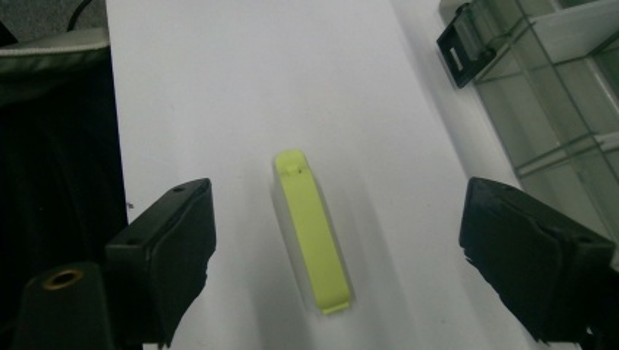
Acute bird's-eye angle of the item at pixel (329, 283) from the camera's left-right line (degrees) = 73
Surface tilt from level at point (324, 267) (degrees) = 2
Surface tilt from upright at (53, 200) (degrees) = 31
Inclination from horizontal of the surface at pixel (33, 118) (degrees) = 48
